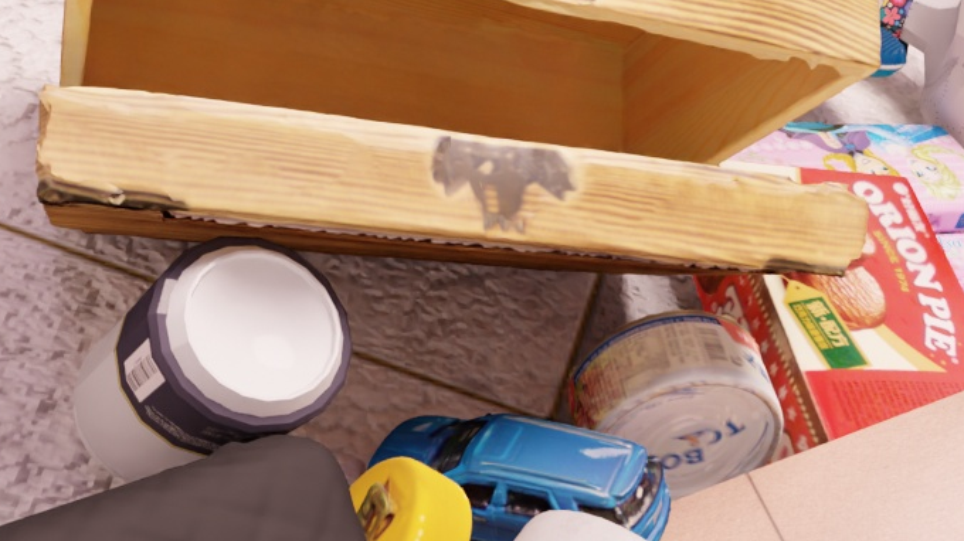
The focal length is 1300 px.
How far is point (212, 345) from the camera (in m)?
0.417
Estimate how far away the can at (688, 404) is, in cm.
54.5
